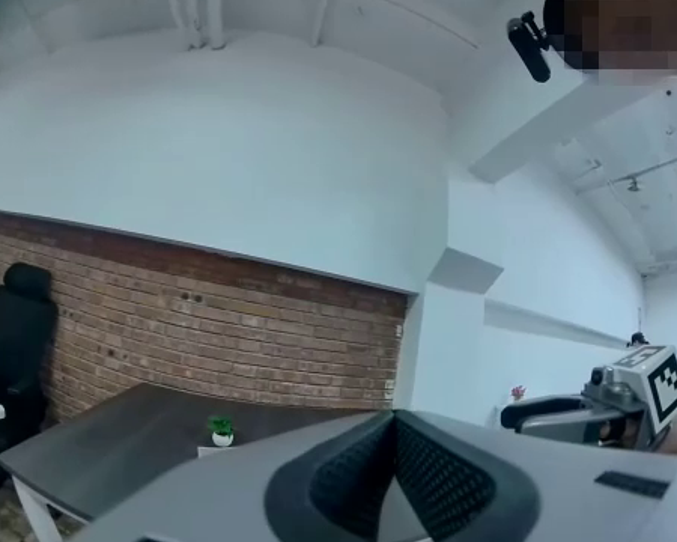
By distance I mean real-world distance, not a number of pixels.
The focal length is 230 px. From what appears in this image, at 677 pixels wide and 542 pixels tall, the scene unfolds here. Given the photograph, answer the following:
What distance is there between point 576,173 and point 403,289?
2.485 m

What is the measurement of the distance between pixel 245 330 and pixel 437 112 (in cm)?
192.4

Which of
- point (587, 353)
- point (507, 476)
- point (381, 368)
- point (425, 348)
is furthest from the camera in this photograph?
point (587, 353)

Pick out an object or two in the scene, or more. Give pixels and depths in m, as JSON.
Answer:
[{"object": "plant", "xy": [223, 431], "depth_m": 0.591}]

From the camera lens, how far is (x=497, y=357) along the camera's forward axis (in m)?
1.266

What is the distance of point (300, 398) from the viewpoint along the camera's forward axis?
1.045 m

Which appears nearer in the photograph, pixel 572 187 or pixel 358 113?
pixel 358 113

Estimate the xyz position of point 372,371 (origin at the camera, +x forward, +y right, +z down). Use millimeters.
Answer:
(1138, 169, 538)

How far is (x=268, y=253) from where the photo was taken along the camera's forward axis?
1036 millimetres

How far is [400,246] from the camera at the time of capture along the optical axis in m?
1.158

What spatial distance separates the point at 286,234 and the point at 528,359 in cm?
193.7

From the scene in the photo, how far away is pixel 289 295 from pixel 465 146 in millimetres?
1320

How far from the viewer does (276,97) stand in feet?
4.013

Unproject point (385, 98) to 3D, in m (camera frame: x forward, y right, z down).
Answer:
(1.375, 0.271, -1.200)

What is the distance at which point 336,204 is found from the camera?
1.141m

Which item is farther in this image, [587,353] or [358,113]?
[587,353]

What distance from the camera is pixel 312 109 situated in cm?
124.4

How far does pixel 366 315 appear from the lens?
1197mm
